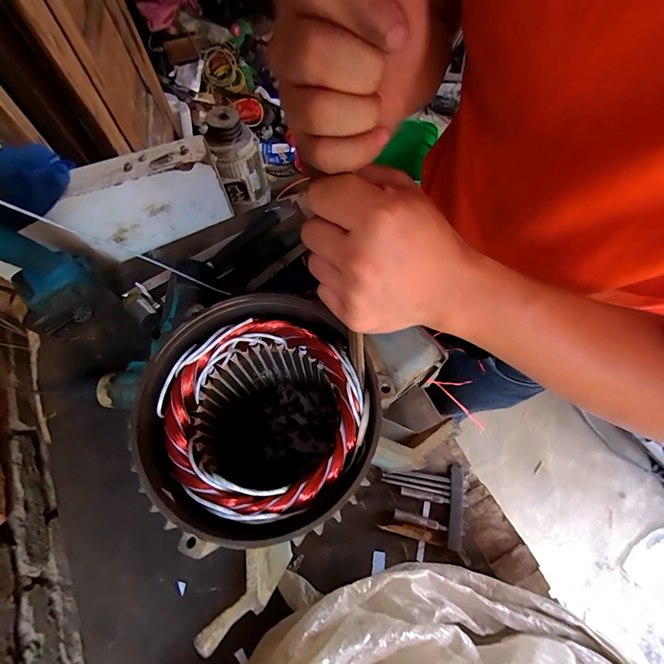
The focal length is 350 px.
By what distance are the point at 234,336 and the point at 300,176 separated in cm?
125.2

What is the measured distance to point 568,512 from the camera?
1091mm

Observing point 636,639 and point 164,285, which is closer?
point 164,285

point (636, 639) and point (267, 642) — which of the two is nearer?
point (267, 642)

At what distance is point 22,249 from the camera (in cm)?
40.2

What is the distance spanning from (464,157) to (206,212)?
40.1 centimetres

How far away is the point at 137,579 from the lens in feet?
1.25

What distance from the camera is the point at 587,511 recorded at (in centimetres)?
108.7

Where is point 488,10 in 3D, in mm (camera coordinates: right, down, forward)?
(98, -203, 222)

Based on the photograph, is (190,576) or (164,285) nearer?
(190,576)

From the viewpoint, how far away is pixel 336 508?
0.750ft

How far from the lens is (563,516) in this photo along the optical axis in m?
1.09

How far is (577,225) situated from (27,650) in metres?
0.78

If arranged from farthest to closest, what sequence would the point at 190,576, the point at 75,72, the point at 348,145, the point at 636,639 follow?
the point at 636,639 → the point at 75,72 → the point at 190,576 → the point at 348,145

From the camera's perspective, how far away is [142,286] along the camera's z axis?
52.1cm

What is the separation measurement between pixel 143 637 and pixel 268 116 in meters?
1.47

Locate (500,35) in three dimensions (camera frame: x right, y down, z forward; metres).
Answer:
(0.109, -0.192, 0.227)

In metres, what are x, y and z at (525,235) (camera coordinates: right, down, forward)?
(0.147, -0.073, 0.267)

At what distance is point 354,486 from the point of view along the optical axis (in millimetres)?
235

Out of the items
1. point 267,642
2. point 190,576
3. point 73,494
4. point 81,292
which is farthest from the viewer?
point 81,292

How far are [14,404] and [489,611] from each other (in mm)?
752

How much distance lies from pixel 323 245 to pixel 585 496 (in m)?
1.33

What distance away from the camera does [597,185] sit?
210 mm
